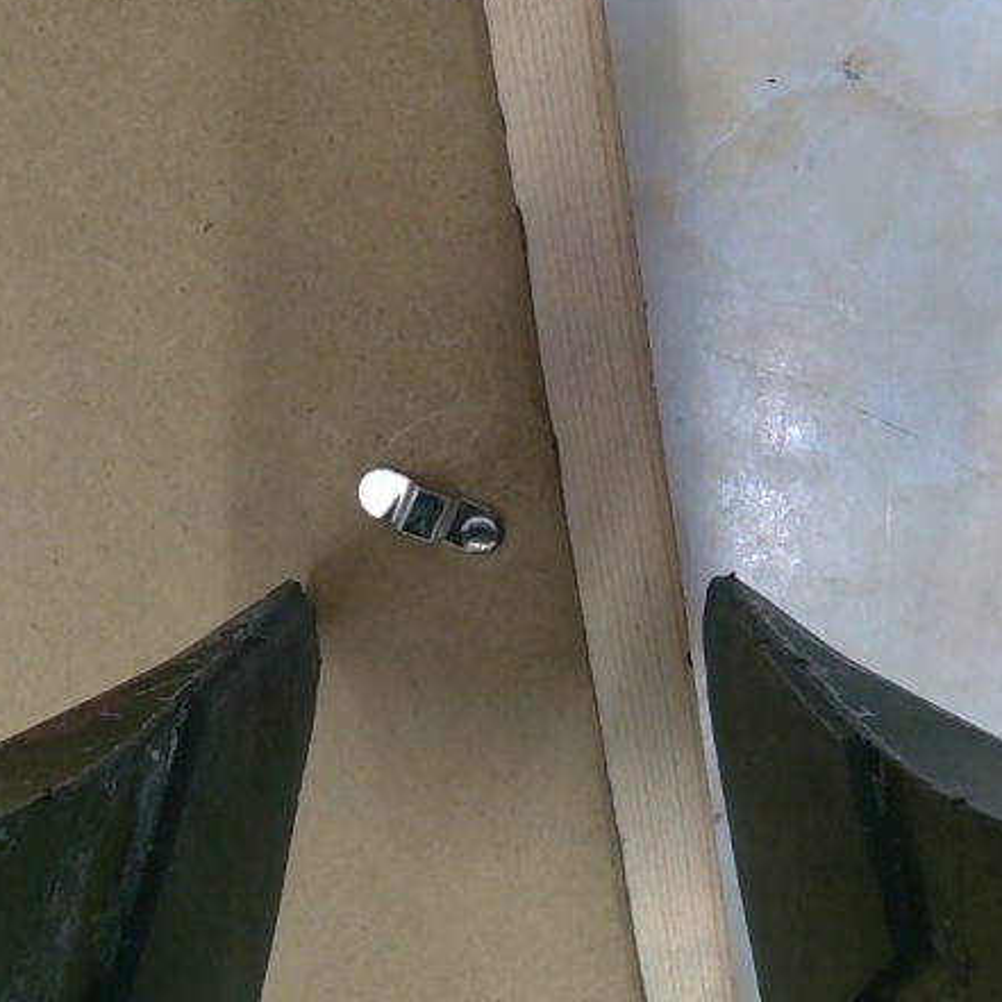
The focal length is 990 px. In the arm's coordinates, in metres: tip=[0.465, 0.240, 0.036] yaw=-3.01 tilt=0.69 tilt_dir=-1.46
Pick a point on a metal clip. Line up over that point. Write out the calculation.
Metal clip: at (439, 519)
Where the gripper would land: (511, 582)
Gap right in the picture ~ -0.012 m
Gap up in the picture ~ 0.012 m
Picture right, in the arm's axes = (cos(yaw), sin(yaw)) = (cos(-3.01), sin(-3.01)) = (-0.991, -0.131)
Picture up, in the arm's axes = (-sin(yaw), cos(yaw)) = (0.131, -0.991)
Move = gap right * picture right + gap up * picture up = -0.012 * (-0.991, -0.131) + 0.012 * (0.131, -0.991) = (0.013, -0.010) m
Target = tip + move = (0.465, 0.240) + (0.013, -0.010) = (0.478, 0.230) m
Distance to move = sqrt(0.013**2 + (-0.010)**2) = 0.016 m
Lined up to begin with (within 0.02 m)? 0.016 < 0.02, so yes
